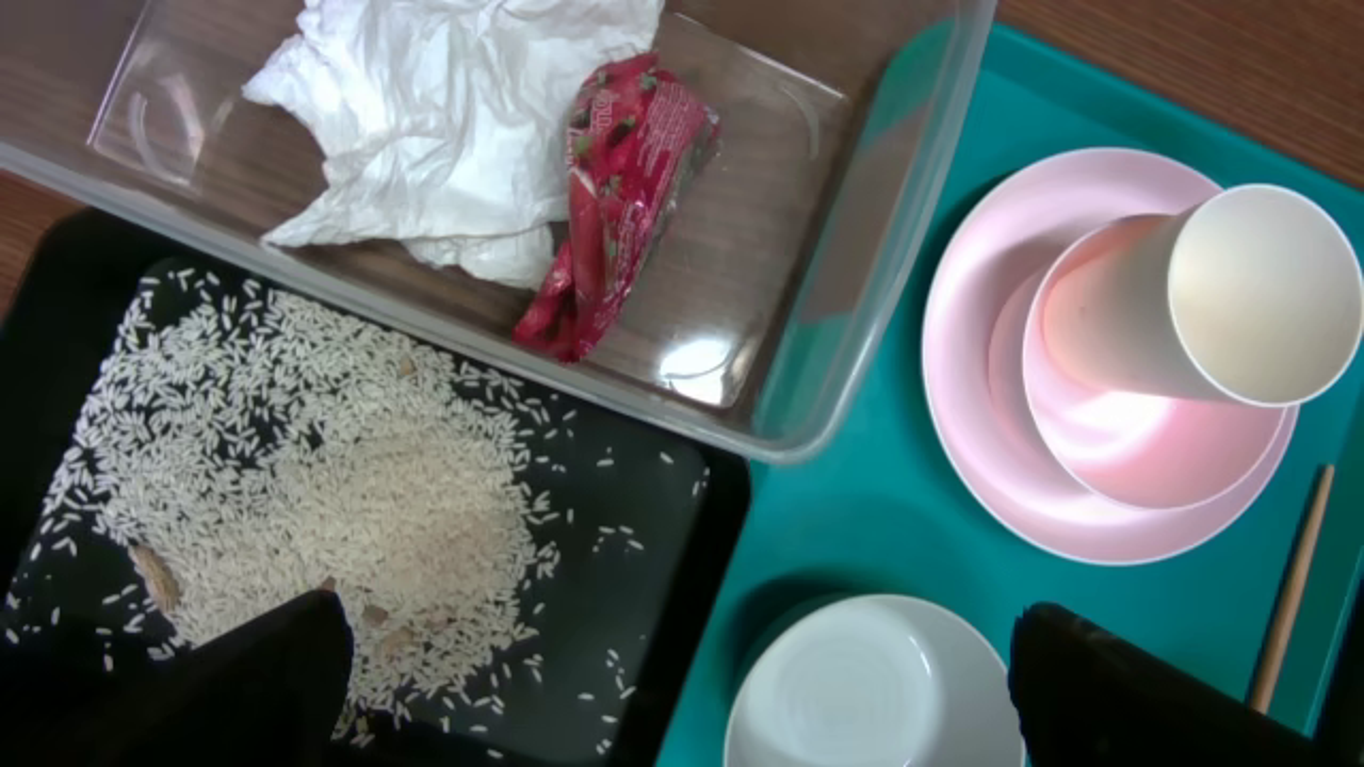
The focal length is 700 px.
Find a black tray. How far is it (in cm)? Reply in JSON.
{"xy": [627, 604], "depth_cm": 30.0}
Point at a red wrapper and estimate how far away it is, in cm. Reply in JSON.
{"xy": [642, 126], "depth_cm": 26.1}
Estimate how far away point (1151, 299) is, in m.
0.237
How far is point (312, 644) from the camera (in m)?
0.086
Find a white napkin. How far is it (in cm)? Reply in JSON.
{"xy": [429, 84], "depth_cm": 26.0}
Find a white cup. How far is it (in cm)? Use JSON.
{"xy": [1209, 312], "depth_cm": 26.3}
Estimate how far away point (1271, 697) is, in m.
0.333
